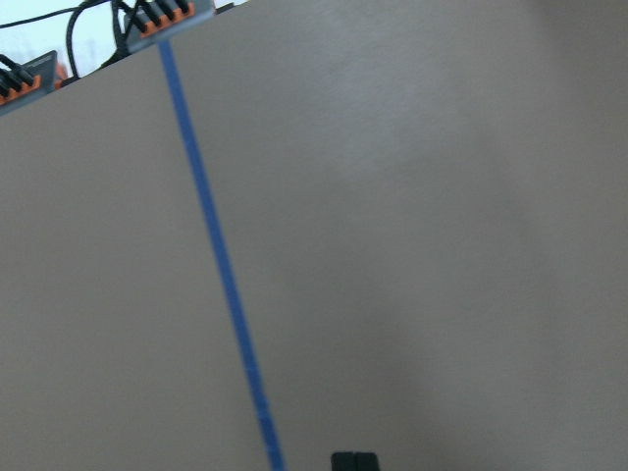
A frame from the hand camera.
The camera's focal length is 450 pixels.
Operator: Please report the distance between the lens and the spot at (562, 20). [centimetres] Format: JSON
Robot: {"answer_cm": 29.7}
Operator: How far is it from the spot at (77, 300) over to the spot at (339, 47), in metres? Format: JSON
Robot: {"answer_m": 0.269}
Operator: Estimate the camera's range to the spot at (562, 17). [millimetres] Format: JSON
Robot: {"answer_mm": 297}
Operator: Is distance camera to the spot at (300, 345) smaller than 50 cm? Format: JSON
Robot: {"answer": true}
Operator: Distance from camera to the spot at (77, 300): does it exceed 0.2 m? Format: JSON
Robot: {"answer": true}
